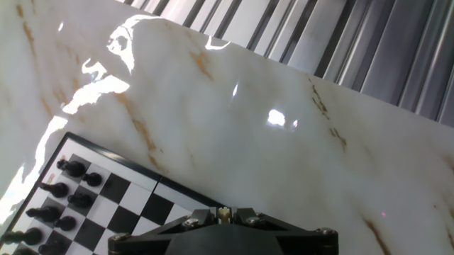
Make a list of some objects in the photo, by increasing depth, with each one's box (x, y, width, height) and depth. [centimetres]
- black chess piece: [0, 227, 43, 18]; 28.3 cm
- black chess piece: [54, 216, 22, 15]; 28.7 cm
- black chess piece: [26, 206, 34, 16]; 28.8 cm
- black chess piece: [67, 193, 25, 15]; 29.0 cm
- black chess piece: [38, 183, 31, 15]; 29.2 cm
- black and white chessboard: [0, 133, 222, 122]; 29.6 cm
- black chess piece: [82, 172, 20, 15]; 29.6 cm
- black chess piece: [57, 159, 30, 19]; 29.9 cm

